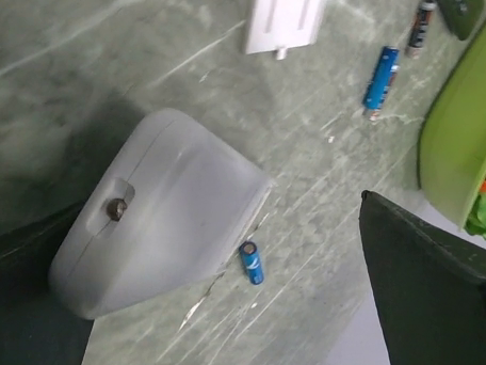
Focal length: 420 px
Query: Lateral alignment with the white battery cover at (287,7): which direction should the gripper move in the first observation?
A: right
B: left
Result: A: right
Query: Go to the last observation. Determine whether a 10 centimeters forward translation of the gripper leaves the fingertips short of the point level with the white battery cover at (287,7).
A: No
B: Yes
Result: A: No
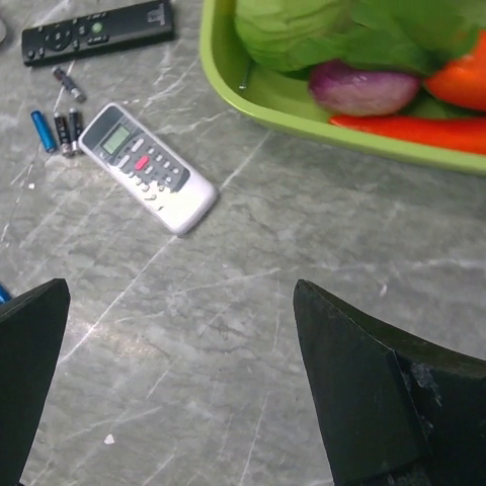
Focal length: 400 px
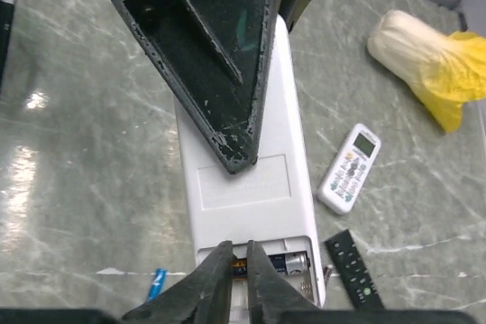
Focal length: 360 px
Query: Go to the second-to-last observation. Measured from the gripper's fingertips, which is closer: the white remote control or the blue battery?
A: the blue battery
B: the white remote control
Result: B: the white remote control
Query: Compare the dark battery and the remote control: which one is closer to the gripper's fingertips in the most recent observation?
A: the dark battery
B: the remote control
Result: A: the dark battery
